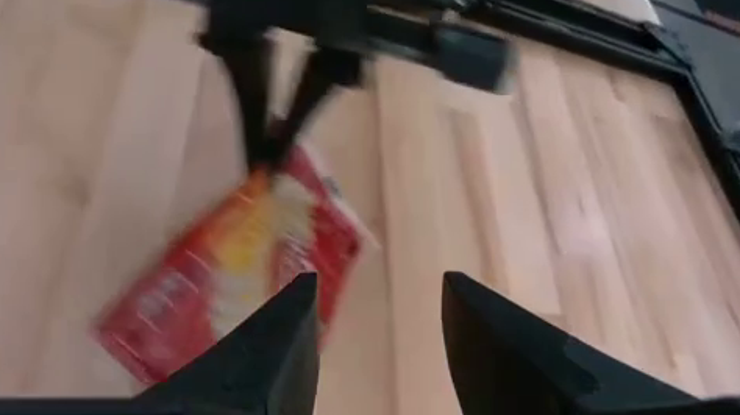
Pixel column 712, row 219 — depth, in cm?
50.4 cm
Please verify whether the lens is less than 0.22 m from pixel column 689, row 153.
No
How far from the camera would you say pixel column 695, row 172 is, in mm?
534 mm
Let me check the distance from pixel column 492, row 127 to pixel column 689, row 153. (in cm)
25.4 cm
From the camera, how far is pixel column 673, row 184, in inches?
20.0 in
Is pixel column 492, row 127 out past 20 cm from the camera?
Yes
